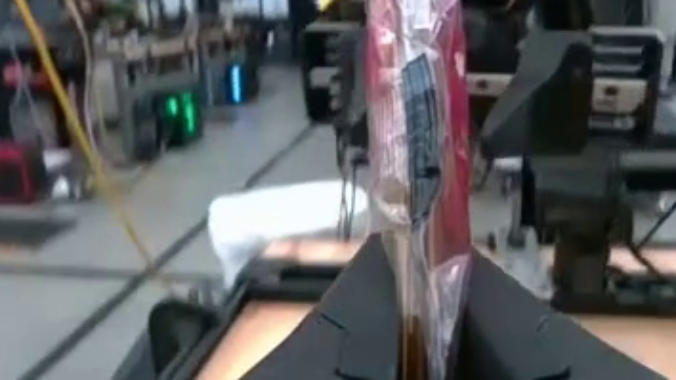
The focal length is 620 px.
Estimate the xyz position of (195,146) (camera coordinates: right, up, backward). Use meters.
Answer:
(-1.159, 0.363, -5.099)

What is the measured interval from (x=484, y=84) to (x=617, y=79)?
2.47 inches

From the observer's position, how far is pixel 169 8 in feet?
17.330

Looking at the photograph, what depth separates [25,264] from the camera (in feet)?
9.646

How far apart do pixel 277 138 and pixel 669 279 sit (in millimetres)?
4475

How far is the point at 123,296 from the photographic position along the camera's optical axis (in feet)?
8.561

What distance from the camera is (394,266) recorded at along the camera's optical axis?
3.40 inches

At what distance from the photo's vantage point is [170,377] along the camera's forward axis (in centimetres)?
54.6

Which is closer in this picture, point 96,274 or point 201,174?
point 96,274

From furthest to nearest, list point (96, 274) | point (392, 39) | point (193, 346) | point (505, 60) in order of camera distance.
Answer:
point (96, 274), point (193, 346), point (505, 60), point (392, 39)

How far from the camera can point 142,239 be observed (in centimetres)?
318.7

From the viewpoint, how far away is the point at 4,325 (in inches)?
95.86

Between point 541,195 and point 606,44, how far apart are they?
359mm

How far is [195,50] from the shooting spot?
5.329 metres

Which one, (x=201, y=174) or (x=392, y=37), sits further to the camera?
(x=201, y=174)

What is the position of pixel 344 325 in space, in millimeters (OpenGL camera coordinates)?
(1, -16, -73)

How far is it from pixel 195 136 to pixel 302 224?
3841mm

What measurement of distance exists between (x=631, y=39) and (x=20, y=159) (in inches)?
154.71

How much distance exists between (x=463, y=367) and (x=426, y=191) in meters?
0.023

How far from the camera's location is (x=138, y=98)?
15.519 feet

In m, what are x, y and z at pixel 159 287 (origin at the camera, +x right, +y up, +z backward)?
(-0.756, -0.412, -2.671)

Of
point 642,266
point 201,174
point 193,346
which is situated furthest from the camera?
point 201,174

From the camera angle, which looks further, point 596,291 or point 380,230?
point 596,291
